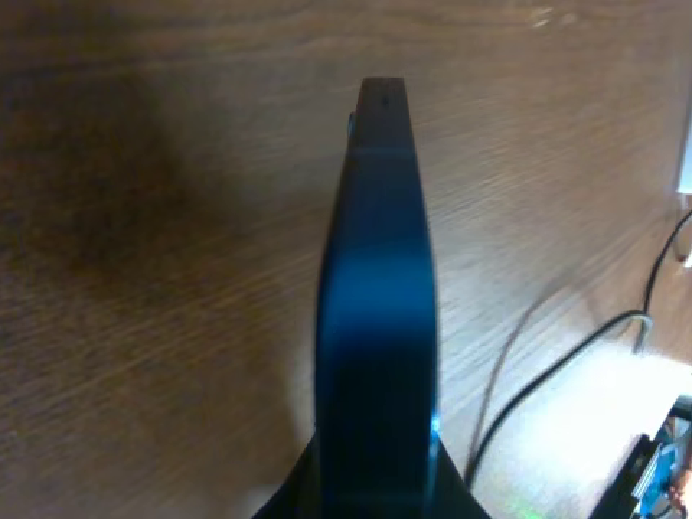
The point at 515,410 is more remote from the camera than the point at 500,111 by 7.8 cm.
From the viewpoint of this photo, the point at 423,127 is 15.7 cm away.
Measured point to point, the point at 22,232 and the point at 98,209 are 1.3 cm apart.
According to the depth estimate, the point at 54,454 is 10.6 cm from the camera.
